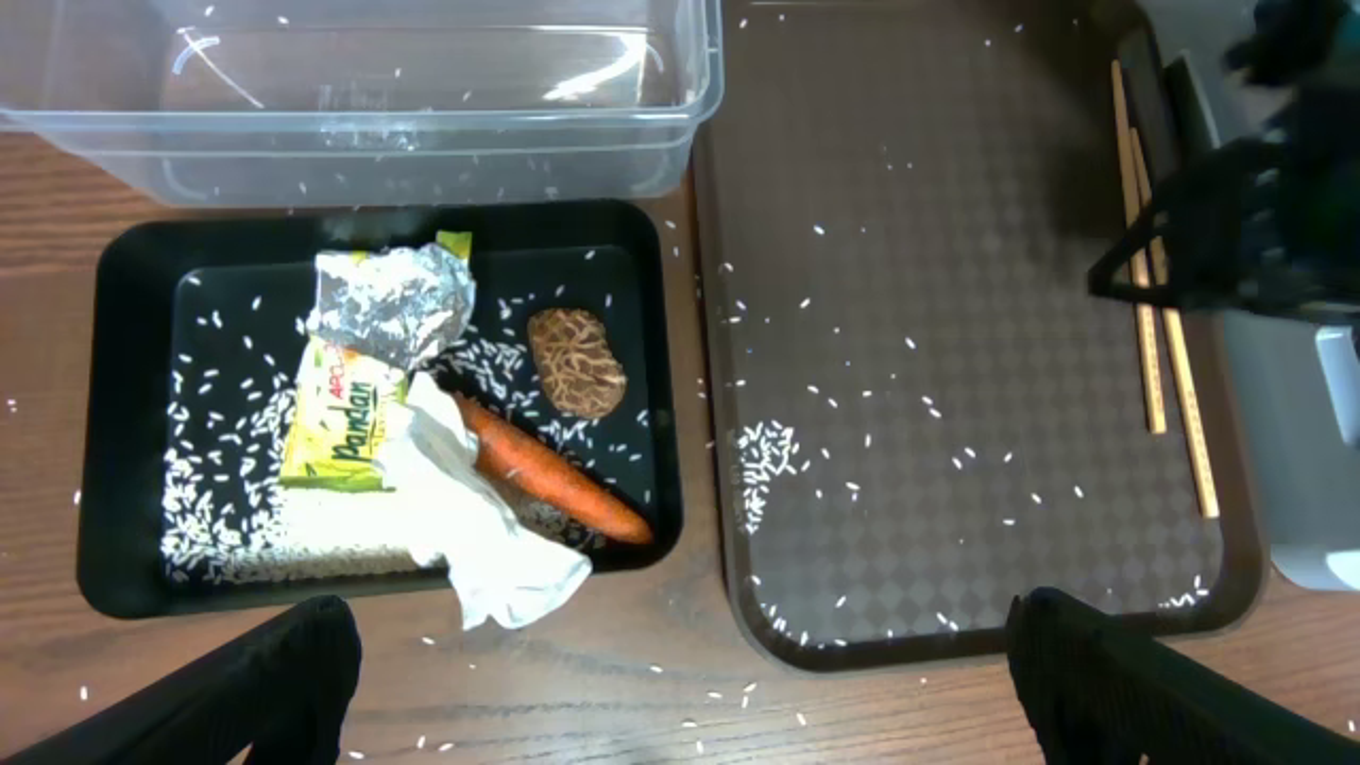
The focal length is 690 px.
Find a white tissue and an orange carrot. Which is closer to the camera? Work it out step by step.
White tissue: at (479, 534), depth ≈ 29.1 cm
Orange carrot: at (549, 479), depth ≈ 34.0 cm
Comparison: 29.1 < 34.0
Closer: white tissue
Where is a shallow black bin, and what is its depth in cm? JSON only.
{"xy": [128, 428], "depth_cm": 33.4}
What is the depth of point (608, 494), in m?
0.363
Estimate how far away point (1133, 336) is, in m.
0.405
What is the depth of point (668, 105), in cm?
40.8
